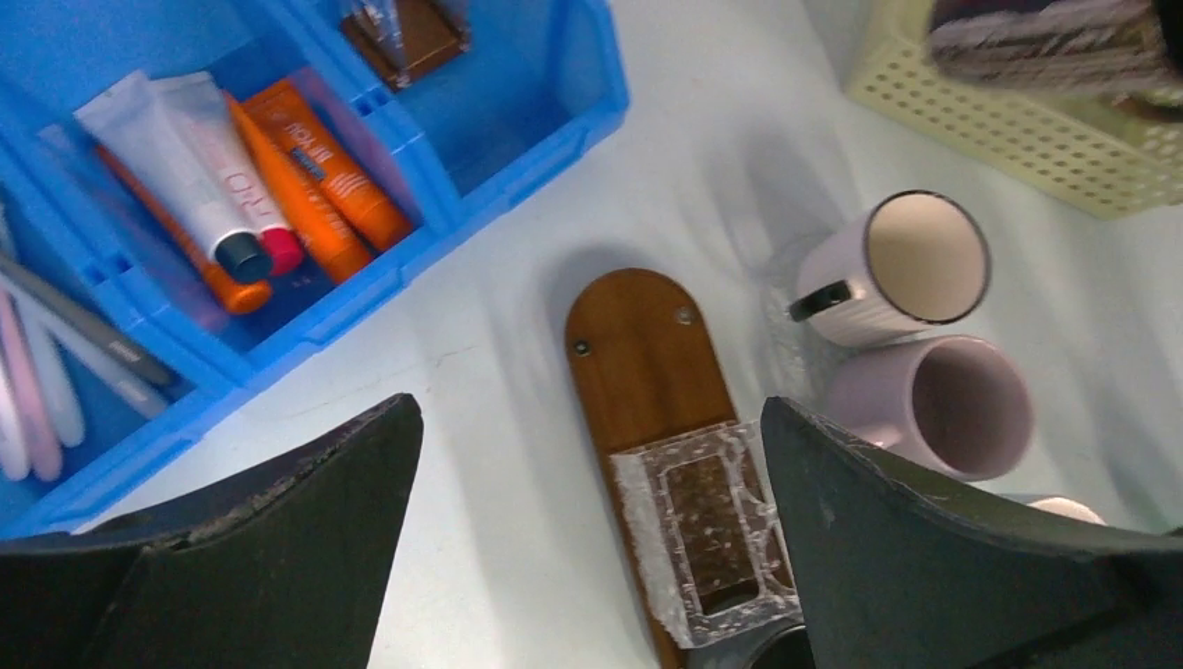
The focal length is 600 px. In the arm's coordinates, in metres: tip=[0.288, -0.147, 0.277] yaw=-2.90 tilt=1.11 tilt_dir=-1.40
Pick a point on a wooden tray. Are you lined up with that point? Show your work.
Wooden tray: at (635, 335)
Where the gripper would land if lowered vertically: (534, 453)
Gap right in the picture ≈ 0.066 m
Gap up in the picture ≈ 0.079 m
Picture right, in the arm's axes = (cos(yaw), sin(yaw)) = (cos(-2.90), sin(-2.90)) = (-0.971, -0.239)
Picture up, in the arm's axes = (-sin(yaw), cos(yaw)) = (0.239, -0.971)
Move = gap right × picture right + gap up × picture up = 0.066 × (-0.971, -0.239) + 0.079 × (0.239, -0.971) = (-0.045, -0.092) m
New position = tip + move = (0.288, -0.147) + (-0.045, -0.092) = (0.243, -0.239) m
Length of the move = √((-0.045)² + (-0.092)²) = 0.102 m
Lined up (within 0.02 m)? 0.102 ≥ 0.02, so no
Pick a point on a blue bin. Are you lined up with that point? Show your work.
Blue bin: at (560, 133)
Where the gripper would land if lowered vertically: (534, 453)
Gap right in the picture ≈ 0.010 m
Gap up in the picture ≈ 0.211 m
Picture right, in the arm's axes = (cos(yaw), sin(yaw)) = (cos(-2.90), sin(-2.90)) = (-0.971, -0.239)
Picture up, in the arm's axes = (-sin(yaw), cos(yaw)) = (0.239, -0.971)
Move = gap right × picture right + gap up × picture up = 0.010 × (-0.971, -0.239) + 0.211 × (0.239, -0.971) = (0.041, -0.207) m
New position = tip + move = (0.288, -0.147) + (0.041, -0.207) = (0.329, -0.354) m
Length of the move = √(0.041² + (-0.207)²) = 0.211 m
Lined up (within 0.02 m)? 0.211 ≥ 0.02, so no
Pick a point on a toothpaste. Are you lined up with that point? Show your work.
Toothpaste: at (327, 174)
Where the gripper would land if lowered vertically: (534, 453)
Gap right in the picture ≈ -0.144 m
Gap up in the picture ≈ 0.181 m
Picture right, in the arm's axes = (cos(yaw), sin(yaw)) = (cos(-2.90), sin(-2.90)) = (-0.971, -0.239)
Picture up, in the arm's axes = (-sin(yaw), cos(yaw)) = (0.239, -0.971)
Move = gap right × picture right + gap up × picture up = -0.144 × (-0.971, -0.239) + 0.181 × (0.239, -0.971) = (0.183, -0.141) m
New position = tip + move = (0.288, -0.147) + (0.183, -0.141) = (0.471, -0.288) m
Length of the move = √(0.183² + (-0.141)²) = 0.231 m
Lined up (within 0.02 m)? 0.231 ≥ 0.02, so no
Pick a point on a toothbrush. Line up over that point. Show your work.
Toothbrush: at (84, 324)
Where the gripper would land if lowered vertically: (534, 453)
Gap right in the picture ≈ -0.280 m
Gap up in the picture ≈ 0.075 m
Picture right, in the arm's axes = (cos(yaw), sin(yaw)) = (cos(-2.90), sin(-2.90)) = (-0.971, -0.239)
Picture up, in the arm's axes = (-sin(yaw), cos(yaw)) = (0.239, -0.971)
Move = gap right × picture right + gap up × picture up = -0.280 × (-0.971, -0.239) + 0.075 × (0.239, -0.971) = (0.290, -0.006) m
New position = tip + move = (0.288, -0.147) + (0.290, -0.006) = (0.578, -0.153) m
Length of the move = √(0.290² + (-0.006)²) = 0.290 m
Lined up before moving (within 0.02 m)? 0.290 ≥ 0.02, so no
